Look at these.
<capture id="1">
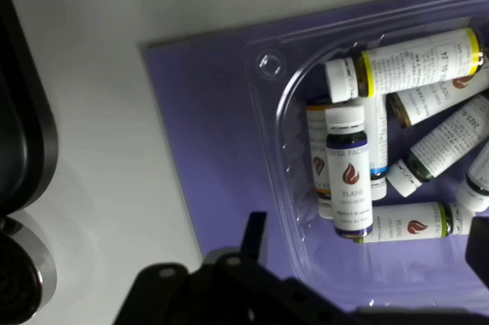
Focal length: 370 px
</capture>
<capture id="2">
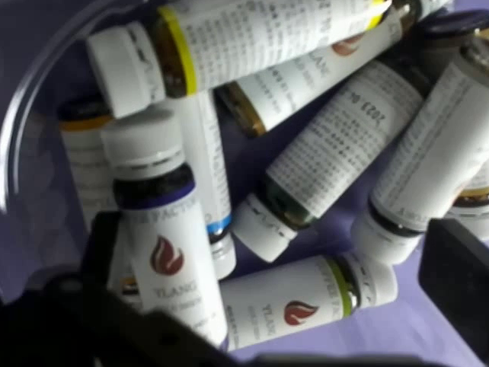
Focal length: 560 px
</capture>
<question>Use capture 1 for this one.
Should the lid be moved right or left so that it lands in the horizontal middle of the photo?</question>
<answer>Left.</answer>
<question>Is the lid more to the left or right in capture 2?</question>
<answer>Left.</answer>
